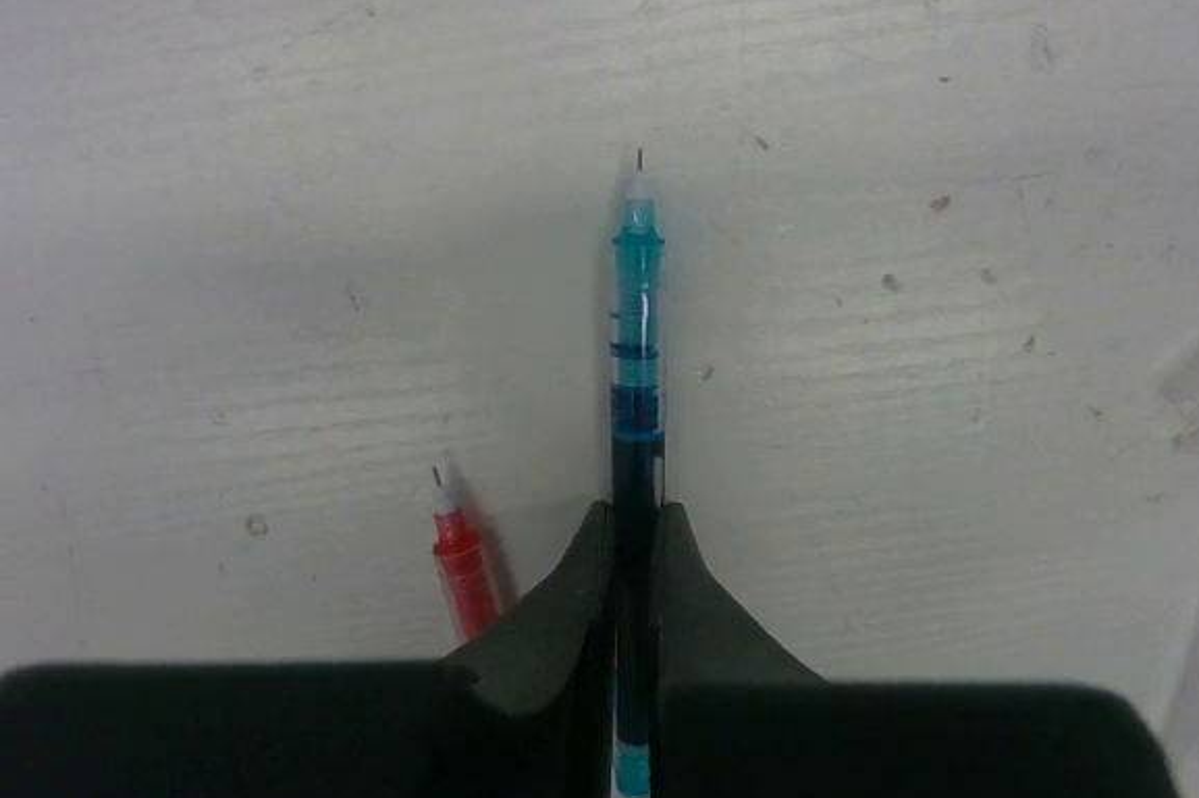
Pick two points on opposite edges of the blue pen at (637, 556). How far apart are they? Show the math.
True size: about 12.2 cm
Edges: (637, 169), (637, 796)
Apparent size = 796 - 169 = 627 px
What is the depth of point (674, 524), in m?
0.133
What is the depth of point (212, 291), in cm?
13.4
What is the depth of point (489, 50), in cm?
12.7
